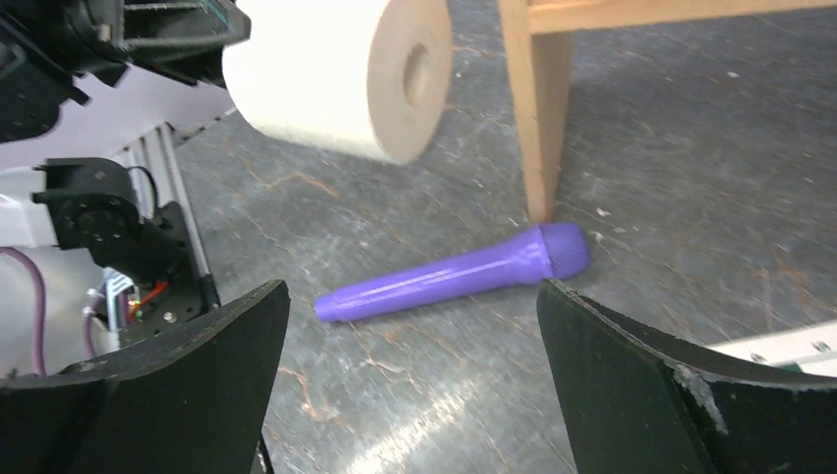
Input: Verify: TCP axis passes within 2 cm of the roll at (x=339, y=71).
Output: No
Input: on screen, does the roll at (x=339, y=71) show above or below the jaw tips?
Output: Above.
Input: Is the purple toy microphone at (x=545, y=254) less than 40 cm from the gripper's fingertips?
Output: Yes
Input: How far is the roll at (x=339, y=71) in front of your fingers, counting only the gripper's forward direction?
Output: Roughly 11.6 cm.
